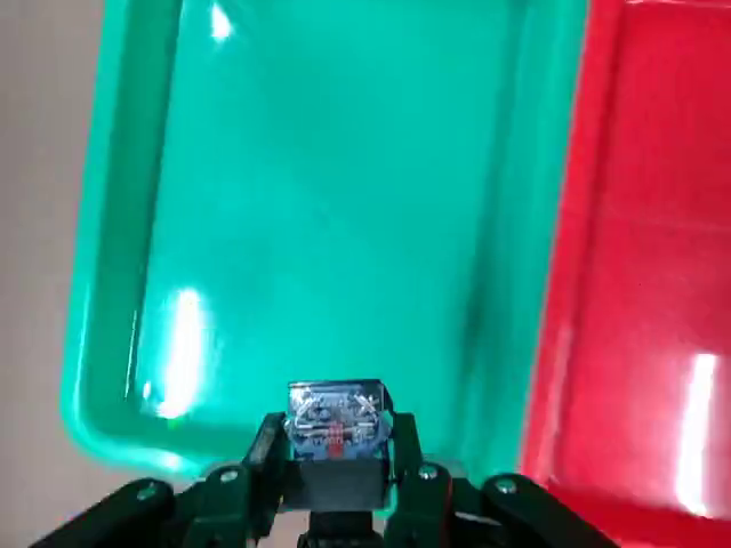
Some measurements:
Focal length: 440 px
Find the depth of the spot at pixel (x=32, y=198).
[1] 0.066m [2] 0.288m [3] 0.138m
[2]
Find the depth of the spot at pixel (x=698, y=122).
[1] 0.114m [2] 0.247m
[2]
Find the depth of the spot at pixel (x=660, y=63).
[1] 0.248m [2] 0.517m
[1]
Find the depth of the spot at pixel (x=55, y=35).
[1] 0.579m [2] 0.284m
[2]
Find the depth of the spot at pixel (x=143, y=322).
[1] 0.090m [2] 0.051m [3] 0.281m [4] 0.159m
[3]
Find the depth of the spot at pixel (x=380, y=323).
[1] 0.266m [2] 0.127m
[1]
